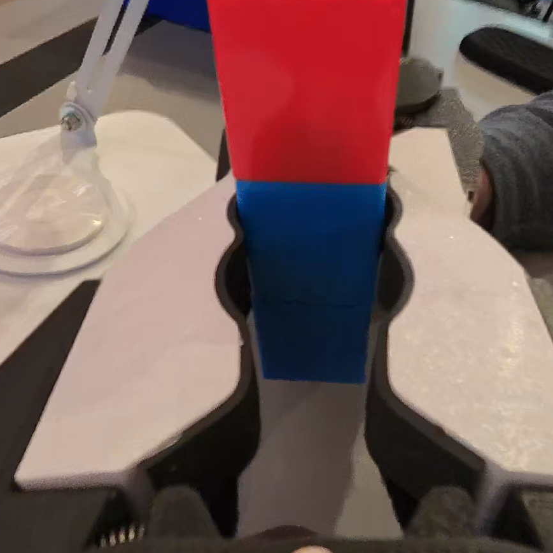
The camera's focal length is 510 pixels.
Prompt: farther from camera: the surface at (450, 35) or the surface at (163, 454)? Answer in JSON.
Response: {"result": "surface at (450, 35)"}

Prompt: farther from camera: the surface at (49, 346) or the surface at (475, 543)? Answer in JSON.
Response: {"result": "surface at (49, 346)"}

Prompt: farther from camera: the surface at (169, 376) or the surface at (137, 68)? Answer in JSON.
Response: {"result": "surface at (137, 68)"}

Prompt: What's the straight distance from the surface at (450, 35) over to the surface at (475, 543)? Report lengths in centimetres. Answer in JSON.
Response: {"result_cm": 67.5}

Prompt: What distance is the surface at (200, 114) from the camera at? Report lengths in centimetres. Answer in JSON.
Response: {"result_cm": 39.5}

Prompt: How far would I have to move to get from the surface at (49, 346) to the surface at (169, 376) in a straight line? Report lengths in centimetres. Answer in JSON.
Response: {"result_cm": 2.0}

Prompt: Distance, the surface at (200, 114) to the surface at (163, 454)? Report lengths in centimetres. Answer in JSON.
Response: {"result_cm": 36.3}

